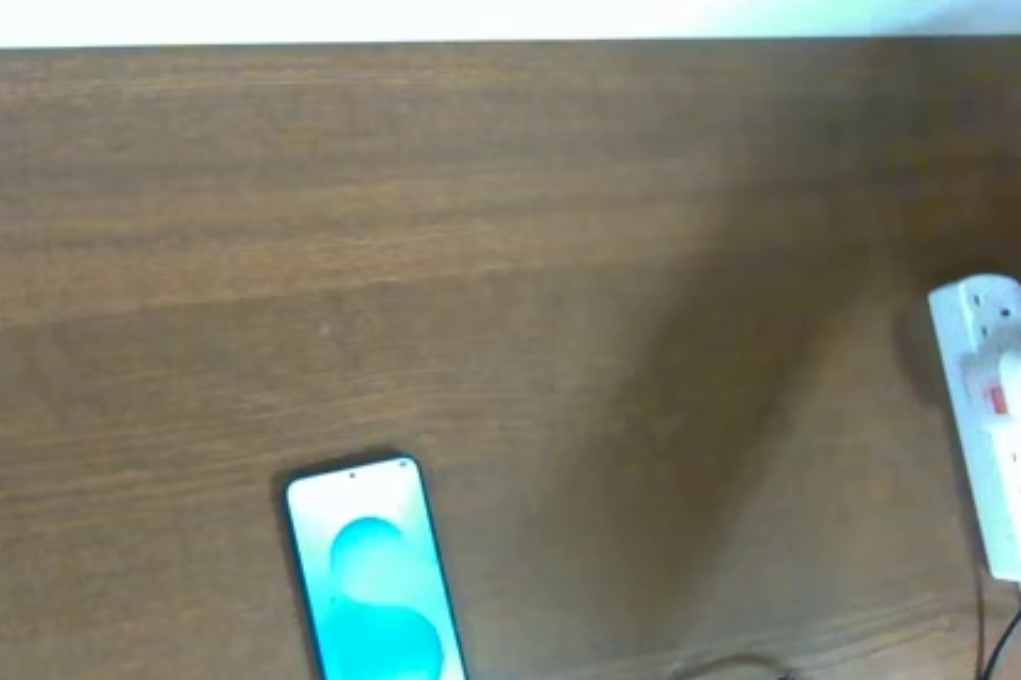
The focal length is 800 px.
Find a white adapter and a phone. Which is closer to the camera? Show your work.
White adapter: pixel (1019, 395), depth ≈ 49.8 cm
Phone: pixel (393, 676), depth ≈ 41.5 cm
Compare the depths: 41.5 < 49.8
Closer to the camera: phone
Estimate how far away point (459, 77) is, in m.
0.486
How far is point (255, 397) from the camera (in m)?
0.427
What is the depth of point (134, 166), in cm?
42.7
